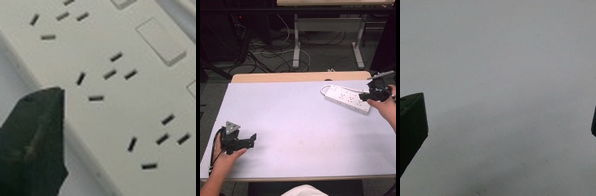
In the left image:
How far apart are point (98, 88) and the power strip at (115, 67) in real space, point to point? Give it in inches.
~0.6 inches
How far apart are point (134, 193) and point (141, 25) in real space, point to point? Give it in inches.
~3.7 inches
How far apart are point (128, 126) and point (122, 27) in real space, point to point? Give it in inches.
~2.3 inches
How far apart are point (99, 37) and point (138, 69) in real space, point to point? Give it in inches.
~1.1 inches
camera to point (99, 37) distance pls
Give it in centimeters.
~22.9 centimeters
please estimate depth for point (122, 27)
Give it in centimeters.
~23.2 centimeters
